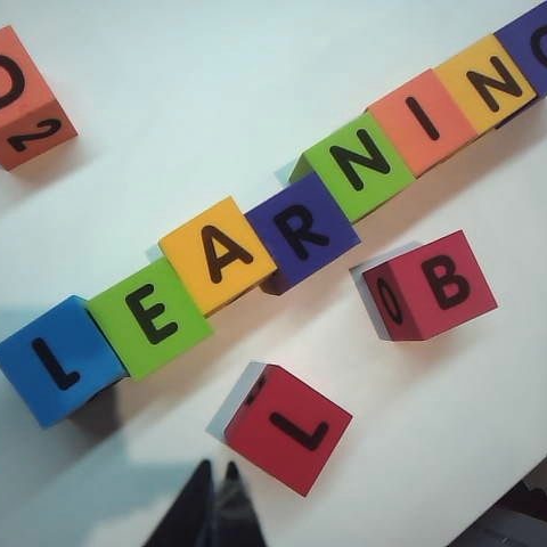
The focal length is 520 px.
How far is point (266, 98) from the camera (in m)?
0.359
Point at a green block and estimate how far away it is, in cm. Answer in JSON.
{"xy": [147, 313], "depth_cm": 28.0}
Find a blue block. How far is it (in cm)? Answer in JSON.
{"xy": [58, 361], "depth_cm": 27.1}
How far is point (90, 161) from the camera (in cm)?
33.8
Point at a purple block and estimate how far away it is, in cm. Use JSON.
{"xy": [301, 225], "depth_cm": 29.7}
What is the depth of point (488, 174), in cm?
37.1
